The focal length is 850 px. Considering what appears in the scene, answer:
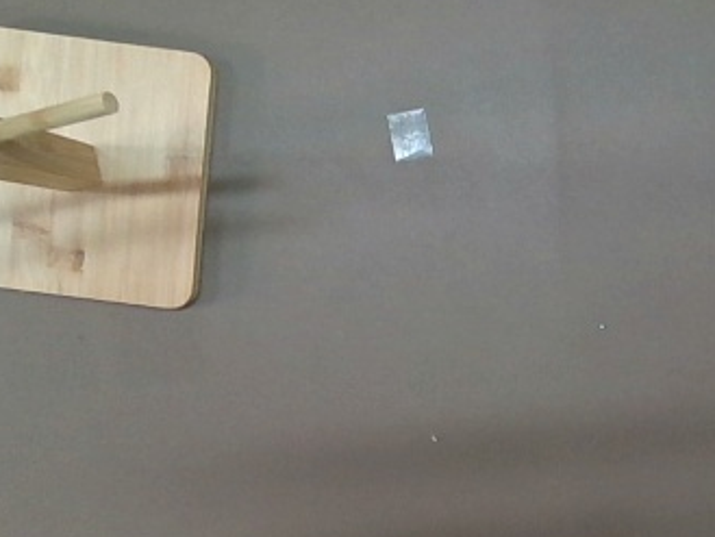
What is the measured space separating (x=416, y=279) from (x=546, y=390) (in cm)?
11.1

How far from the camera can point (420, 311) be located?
546 mm

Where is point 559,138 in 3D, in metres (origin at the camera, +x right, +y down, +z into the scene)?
(0.128, -0.082, 0.533)

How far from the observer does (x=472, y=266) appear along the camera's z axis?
21.31 inches

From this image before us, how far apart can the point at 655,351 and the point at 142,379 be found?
1.102 ft

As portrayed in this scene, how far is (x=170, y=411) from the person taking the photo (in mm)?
571

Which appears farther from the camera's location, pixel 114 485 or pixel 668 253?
pixel 114 485

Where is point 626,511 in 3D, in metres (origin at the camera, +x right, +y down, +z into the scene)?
(0.178, 0.161, 0.527)

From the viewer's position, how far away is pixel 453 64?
543 millimetres

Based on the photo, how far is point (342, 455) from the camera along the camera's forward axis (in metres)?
0.554

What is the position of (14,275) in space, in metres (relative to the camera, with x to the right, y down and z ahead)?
(-0.215, 0.006, 0.576)

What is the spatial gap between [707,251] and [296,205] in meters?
0.265

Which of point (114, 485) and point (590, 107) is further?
point (114, 485)

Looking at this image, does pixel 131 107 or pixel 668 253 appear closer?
pixel 668 253

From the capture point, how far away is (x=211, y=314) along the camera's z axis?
0.566m

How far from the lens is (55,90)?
57.0 cm

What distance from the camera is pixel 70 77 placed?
0.568 m

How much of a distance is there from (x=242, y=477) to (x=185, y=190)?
0.189 m

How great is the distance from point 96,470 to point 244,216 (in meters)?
0.196

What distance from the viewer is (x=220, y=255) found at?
1.853 ft

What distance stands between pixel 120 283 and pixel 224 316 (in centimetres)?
6.7
